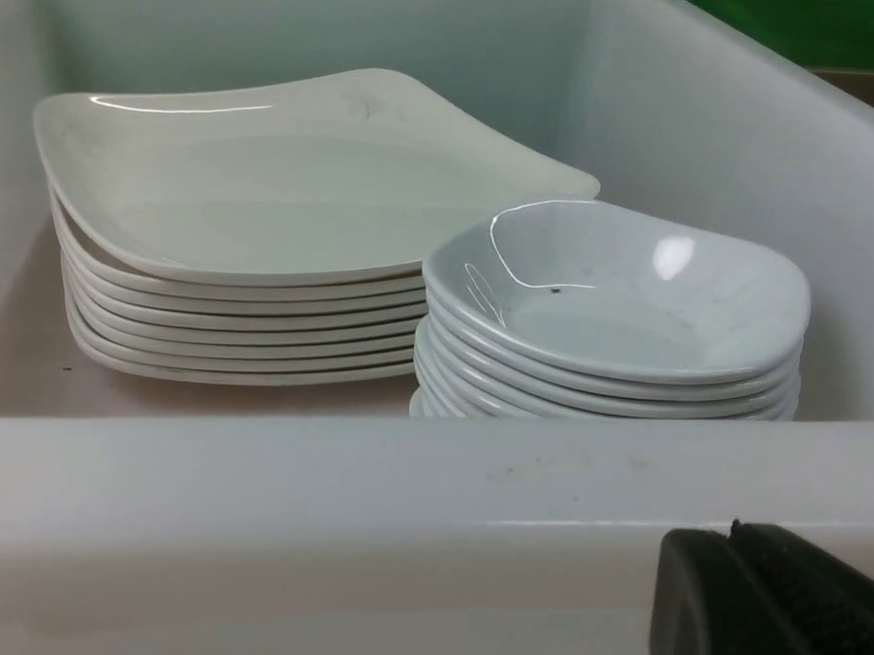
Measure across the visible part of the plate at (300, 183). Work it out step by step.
Real span ≈ 24.2 cm
Opposite edges: (61, 201), (553, 159)
Span in pixels = sqrt((553 - 61)^2 + (201 - 159)^2) = 494 px
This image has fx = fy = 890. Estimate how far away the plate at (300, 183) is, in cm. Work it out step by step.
Distance from the camera = focal length * real span / span in pixels = 890 * 24.2 / 494 = 43.6 cm
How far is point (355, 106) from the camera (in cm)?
54.1
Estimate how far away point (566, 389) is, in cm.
26.8
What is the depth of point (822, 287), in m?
0.336
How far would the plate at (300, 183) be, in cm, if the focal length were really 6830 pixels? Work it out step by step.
Distance from the camera = focal length * real span / span in pixels = 6830 * 24.2 / 494 = 334.6 cm
